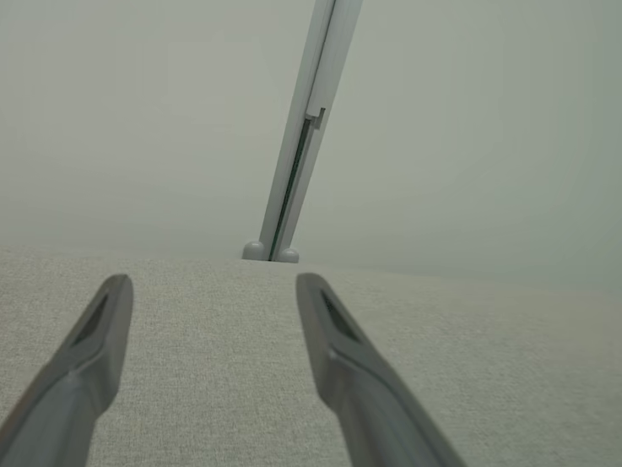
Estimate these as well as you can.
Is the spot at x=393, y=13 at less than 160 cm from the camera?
yep
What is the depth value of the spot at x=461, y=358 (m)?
0.382 m from the camera.
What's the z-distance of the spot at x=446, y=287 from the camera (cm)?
Estimated at 53.9 cm.
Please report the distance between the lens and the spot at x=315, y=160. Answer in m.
Its depth is about 0.758 m.
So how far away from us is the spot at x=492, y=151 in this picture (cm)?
The camera is 85.2 cm from the spot at x=492, y=151.
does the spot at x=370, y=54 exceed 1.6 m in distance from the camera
nope
